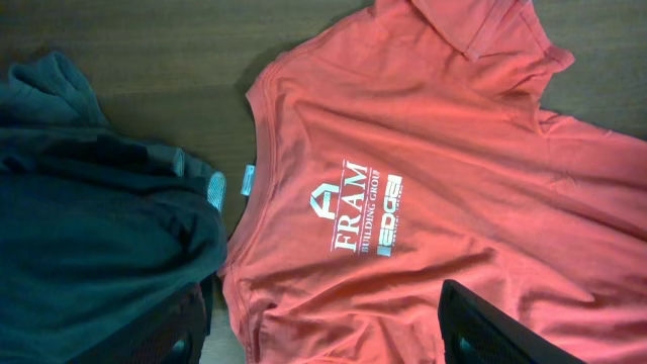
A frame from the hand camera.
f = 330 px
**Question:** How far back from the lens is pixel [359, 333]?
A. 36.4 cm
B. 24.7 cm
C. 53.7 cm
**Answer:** A

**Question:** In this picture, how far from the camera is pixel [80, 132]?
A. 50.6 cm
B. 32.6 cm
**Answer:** B

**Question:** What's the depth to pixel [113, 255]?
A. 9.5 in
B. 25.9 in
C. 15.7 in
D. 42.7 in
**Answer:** A

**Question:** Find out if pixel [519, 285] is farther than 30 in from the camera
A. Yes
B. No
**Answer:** B

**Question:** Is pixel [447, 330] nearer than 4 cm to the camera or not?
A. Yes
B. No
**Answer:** B

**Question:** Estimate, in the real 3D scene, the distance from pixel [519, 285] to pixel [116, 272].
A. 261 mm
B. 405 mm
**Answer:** B

